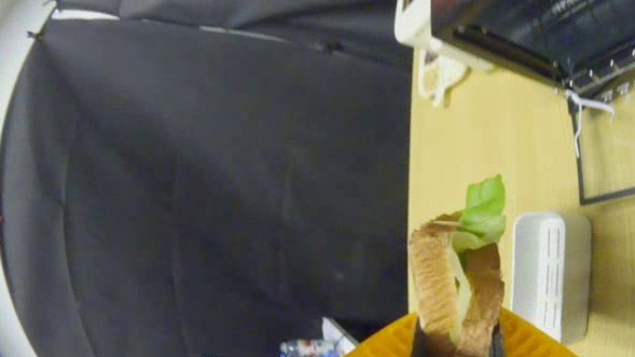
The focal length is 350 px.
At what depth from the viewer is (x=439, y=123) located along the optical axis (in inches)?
24.54

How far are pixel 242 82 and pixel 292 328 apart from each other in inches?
30.84

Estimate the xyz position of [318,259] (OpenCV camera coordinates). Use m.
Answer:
(-0.007, 0.251, 0.941)

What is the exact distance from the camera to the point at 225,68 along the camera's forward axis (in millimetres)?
911

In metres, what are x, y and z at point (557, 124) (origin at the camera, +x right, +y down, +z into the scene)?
(0.270, -0.075, 0.324)

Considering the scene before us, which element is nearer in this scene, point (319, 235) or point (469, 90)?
point (469, 90)

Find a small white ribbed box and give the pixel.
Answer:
[552, 274]

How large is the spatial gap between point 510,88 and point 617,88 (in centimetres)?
18.6

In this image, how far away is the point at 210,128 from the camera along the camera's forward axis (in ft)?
2.978

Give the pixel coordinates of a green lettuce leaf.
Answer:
(485, 210)

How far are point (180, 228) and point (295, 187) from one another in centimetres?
35.7

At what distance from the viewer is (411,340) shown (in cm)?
11.1

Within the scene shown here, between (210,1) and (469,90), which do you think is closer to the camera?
(469,90)

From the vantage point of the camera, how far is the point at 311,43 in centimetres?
90.5

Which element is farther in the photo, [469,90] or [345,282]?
[345,282]

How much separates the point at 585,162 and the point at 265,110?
795 millimetres

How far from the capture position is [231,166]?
36.03 inches

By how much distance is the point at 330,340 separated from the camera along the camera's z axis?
920mm

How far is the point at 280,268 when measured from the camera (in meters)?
0.927
